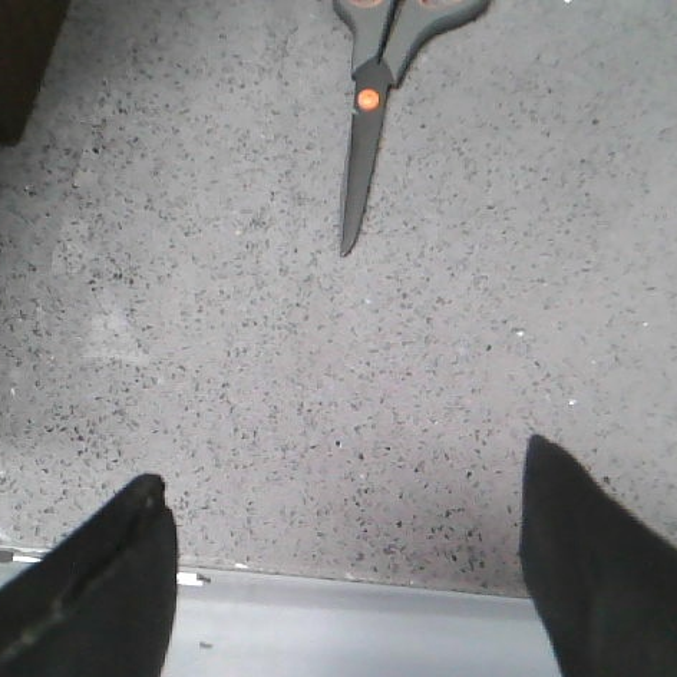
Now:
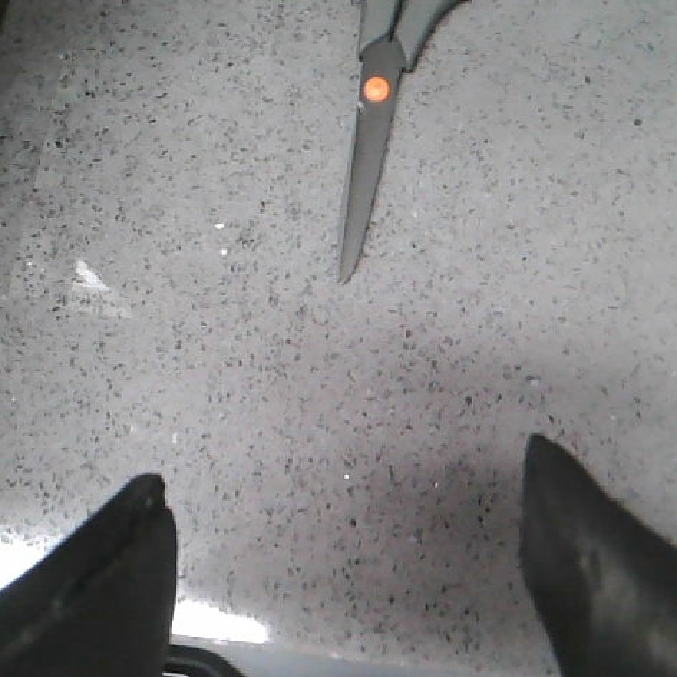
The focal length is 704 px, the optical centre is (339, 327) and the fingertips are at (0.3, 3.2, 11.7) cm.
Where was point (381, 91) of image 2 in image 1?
[372, 101]
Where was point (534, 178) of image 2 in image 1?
[508, 168]
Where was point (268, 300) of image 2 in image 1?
[279, 271]
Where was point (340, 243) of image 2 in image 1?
[341, 223]
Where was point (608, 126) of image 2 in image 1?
[570, 126]
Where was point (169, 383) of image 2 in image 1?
[192, 341]
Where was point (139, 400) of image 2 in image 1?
[165, 356]
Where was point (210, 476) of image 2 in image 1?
[229, 419]
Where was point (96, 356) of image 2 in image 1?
[127, 320]
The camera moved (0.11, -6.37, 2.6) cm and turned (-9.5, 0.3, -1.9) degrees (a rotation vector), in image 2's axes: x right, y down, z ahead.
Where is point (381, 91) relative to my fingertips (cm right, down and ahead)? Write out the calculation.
Match in image 1: (372, 101)
Lens distortion: small
Corrected for the turn = (372, 101) rotated by (9.5, -0.3, 1.9) degrees = (381, -35)
Parallax in y = -35 - 91 = -126 px
Pixels from centre = -35 - 327 = -362 px
Depth = (focal length * move down - pixels from centre * move ahead) / parallax = (704 * (-6.37) - (-362) * 2.6) / (-126) = (-4484.48 - (-941.2)) / (-126) = -3543.28 / (-126) = 28.1 cm
Right of the camera = (x - centre x) * depth / focal length = (381 - 339) * 28.1 / 704 = 1.7 cm
Down from the camera = (y - centre y) * depth / focal length = (91 - 327) * 28.1 / 704 = -9.4 cm
Offset = (right, down, depth) - fingertips = (1.7, -9.4, 28.1) - (0.3, 3.2, 11.7) = (1.4, -12.6, 16.4) cm
Between the fingers? no
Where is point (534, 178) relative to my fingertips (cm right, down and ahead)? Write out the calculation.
Match in image 1: (508, 168)
Lens distortion: small
Corrected for the turn = (508, 168) rotated by (9.5, -0.3, 1.9) degrees = (520, 46)
Parallax in y = 46 - 178 = -132 px
Pixels from centre = 46 - 327 = -281 px
Depth = (focal length * move down - pixels from centre * move ahead) / parallax = (704 * (-6.37) - (-281) * 2.6) / (-132) = (-4484.48 - (-730.6)) / (-132) = -3753.88 / (-132) = 28.4 cm
Right of the camera = (x - centre x) * depth / focal length = (534 - 339) * 28.4 / 704 = 7.9 cm
Down from the camera = (y - centre y) * depth / focal length = (178 - 327) * 28.4 / 704 = -6.0 cm
Offset = (right, down, depth) - fingertips = (7.9, -6.0, 28.4) - (0.3, 3.2, 11.7) = (7.6, -9.2, 16.7) cm
Between the fingers? no
